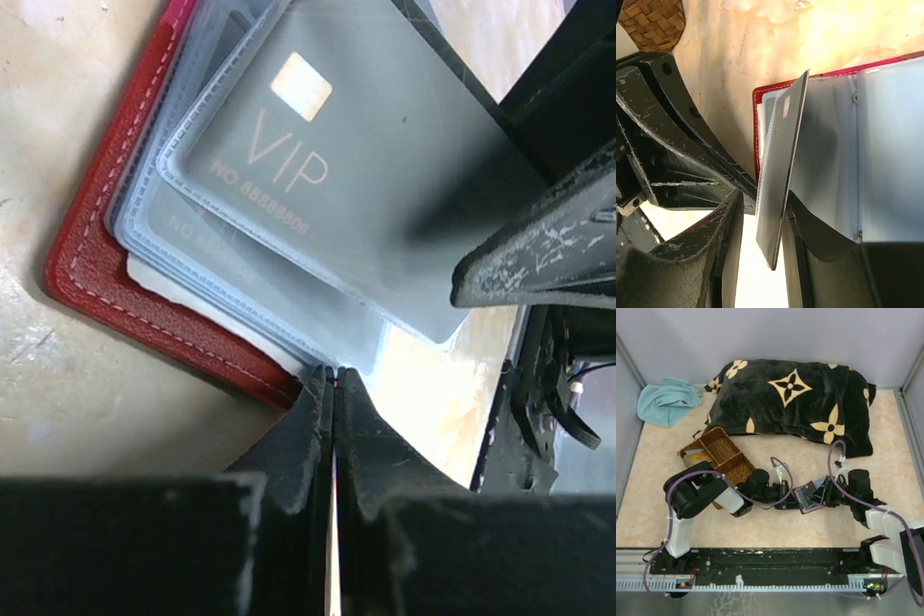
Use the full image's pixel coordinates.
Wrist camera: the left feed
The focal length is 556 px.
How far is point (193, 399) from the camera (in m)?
0.119
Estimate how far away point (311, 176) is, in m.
0.113
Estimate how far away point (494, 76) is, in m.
0.294
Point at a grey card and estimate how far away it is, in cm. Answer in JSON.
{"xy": [346, 193], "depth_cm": 11.9}
